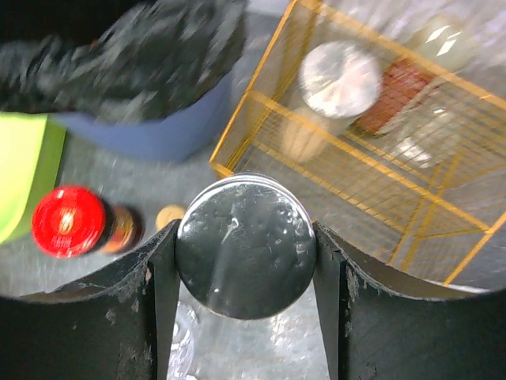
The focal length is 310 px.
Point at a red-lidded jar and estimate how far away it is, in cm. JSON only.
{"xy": [74, 223], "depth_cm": 28.4}
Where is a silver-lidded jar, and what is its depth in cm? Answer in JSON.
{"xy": [247, 241], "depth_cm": 11.8}
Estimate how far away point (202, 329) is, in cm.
39.4
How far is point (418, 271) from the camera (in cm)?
41.2
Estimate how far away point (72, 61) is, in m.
0.157
